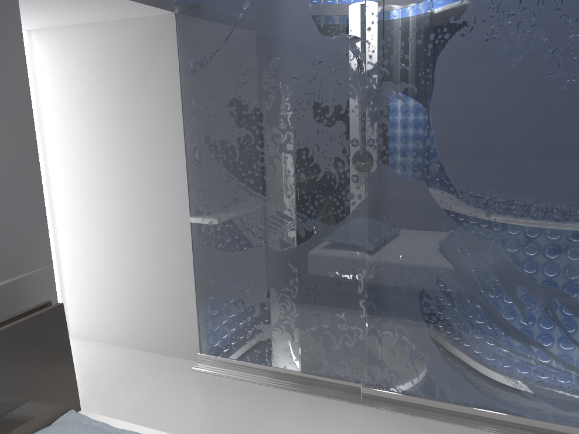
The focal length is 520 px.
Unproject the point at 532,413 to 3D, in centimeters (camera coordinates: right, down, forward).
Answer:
(111, 89, 235)

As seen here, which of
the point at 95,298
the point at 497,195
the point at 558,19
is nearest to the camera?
the point at 558,19

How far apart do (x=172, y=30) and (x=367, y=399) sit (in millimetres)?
2187

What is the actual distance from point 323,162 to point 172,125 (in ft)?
3.01

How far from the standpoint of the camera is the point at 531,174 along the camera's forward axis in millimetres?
2159

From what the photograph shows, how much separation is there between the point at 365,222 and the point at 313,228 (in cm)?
29

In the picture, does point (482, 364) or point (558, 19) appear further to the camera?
point (482, 364)

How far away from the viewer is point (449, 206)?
232 cm

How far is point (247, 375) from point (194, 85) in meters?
1.63

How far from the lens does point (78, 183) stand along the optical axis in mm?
3261

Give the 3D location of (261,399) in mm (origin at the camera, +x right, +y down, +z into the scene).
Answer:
(-146, 959, 2721)

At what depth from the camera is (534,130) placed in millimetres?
2122

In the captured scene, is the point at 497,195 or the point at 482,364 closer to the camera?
the point at 497,195

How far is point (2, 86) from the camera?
1.86m

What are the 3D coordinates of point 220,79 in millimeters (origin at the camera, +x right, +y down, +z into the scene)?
(-355, -710, 2686)

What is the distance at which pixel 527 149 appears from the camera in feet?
7.04

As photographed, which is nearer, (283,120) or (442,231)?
(442,231)

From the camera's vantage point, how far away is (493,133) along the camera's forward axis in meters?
2.19

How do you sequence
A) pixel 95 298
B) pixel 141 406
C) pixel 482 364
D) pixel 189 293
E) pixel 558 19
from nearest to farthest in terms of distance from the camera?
pixel 558 19 → pixel 482 364 → pixel 141 406 → pixel 189 293 → pixel 95 298

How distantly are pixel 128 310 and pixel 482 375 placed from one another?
213 centimetres

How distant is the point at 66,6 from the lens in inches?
98.9

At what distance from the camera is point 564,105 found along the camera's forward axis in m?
2.06

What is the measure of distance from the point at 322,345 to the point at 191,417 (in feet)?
2.48
